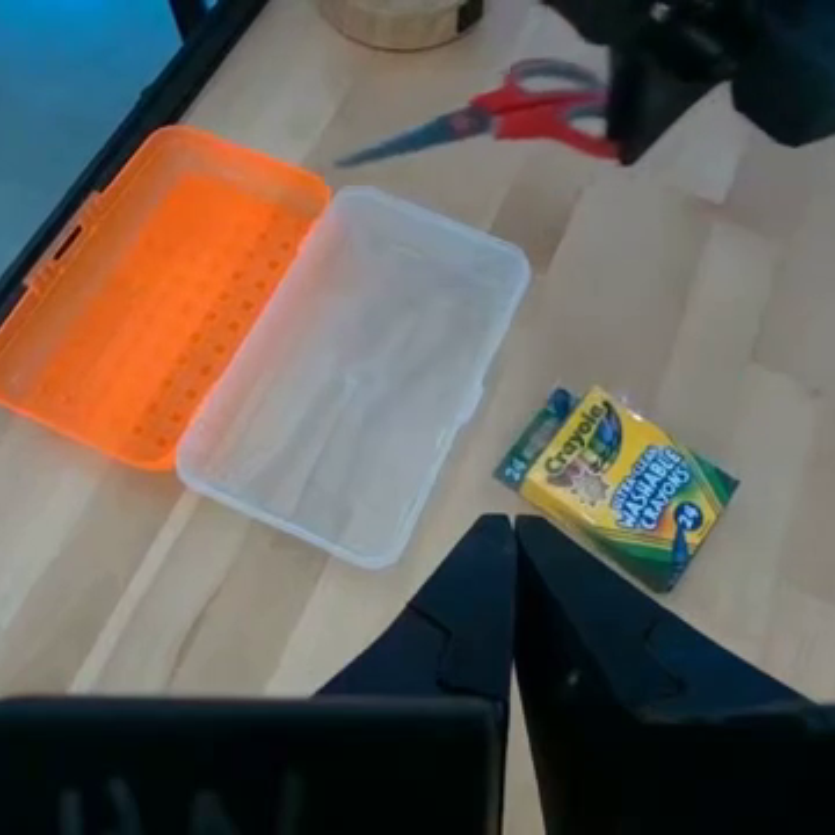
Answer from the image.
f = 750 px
(1) In a list sorted by decreasing x-coordinate, would an object exactly at the image centre come before or after the red-handled scissors?
Solution: after
(2) If the red-handled scissors were pushed to the right in the image, would it end up nearer the photo's centre?
Solution: no
